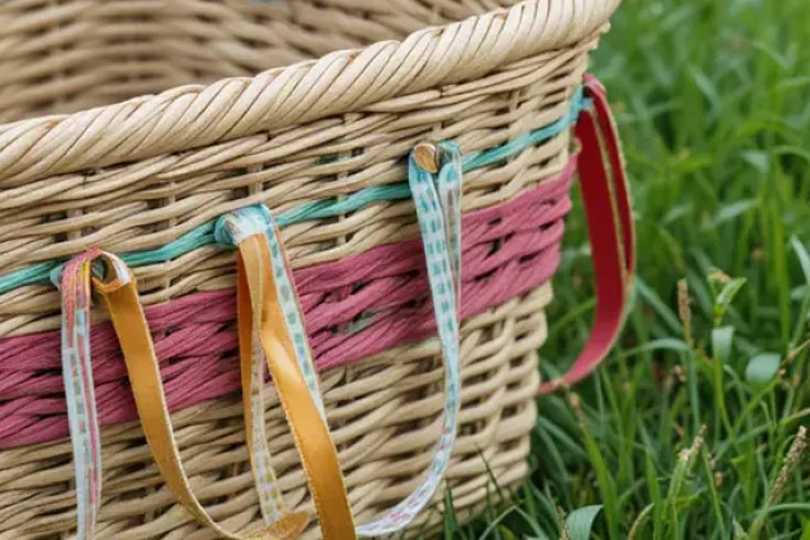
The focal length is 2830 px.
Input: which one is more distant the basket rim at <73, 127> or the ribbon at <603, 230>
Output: The ribbon is farther.
